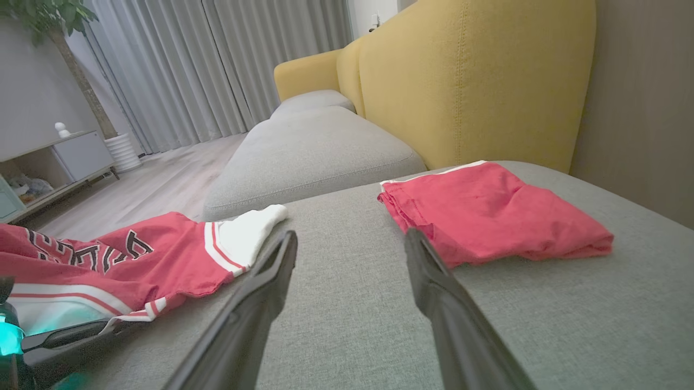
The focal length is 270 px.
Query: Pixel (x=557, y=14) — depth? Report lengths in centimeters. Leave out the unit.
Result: 44.8
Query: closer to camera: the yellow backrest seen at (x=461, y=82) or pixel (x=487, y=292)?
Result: pixel (x=487, y=292)
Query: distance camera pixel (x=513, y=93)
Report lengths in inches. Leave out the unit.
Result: 19.8
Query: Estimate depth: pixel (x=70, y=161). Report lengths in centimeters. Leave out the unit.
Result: 203.1
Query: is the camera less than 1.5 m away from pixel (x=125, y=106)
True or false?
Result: False.
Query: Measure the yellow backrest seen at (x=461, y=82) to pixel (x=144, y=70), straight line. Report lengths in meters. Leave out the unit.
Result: 3.860
